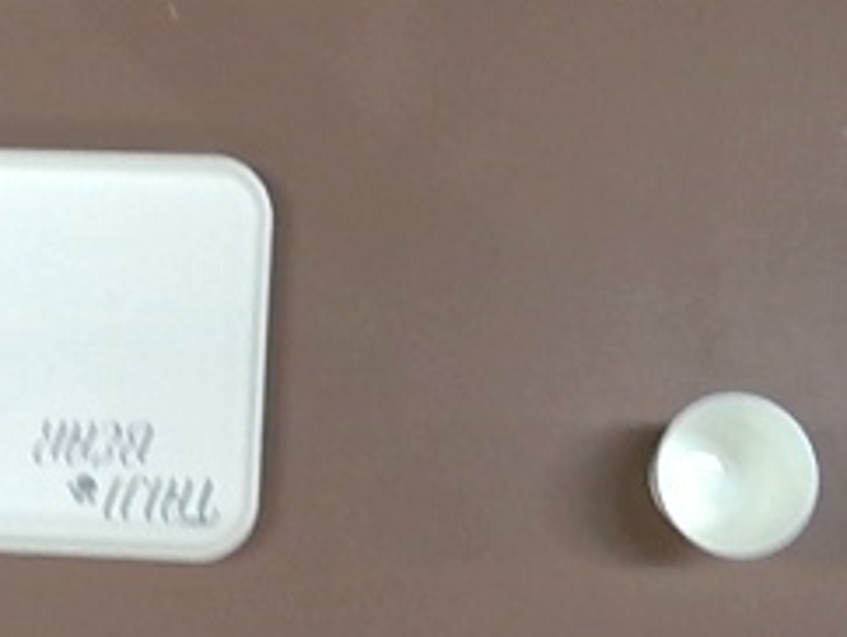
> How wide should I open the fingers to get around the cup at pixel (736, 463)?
Roughly 7.9 centimeters.
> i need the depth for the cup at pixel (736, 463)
Roughly 66.7 centimeters.
